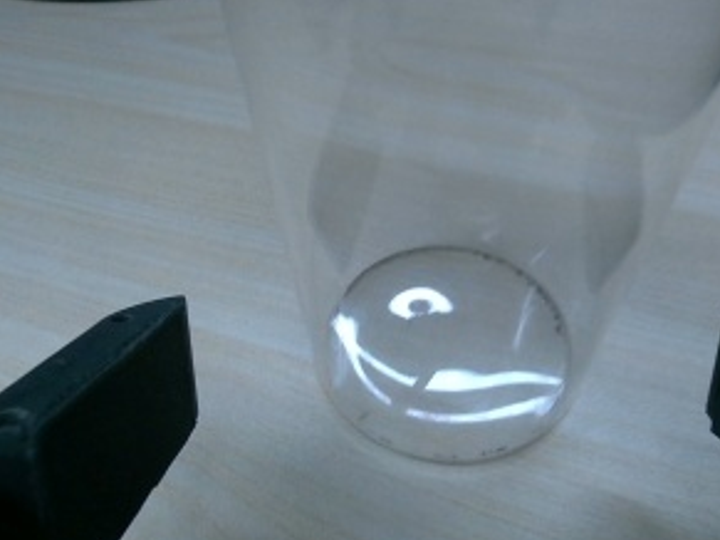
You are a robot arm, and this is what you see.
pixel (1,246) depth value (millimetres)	163
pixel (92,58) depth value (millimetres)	236
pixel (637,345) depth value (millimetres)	123
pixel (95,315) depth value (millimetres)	143
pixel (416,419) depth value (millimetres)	114
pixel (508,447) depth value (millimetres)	109
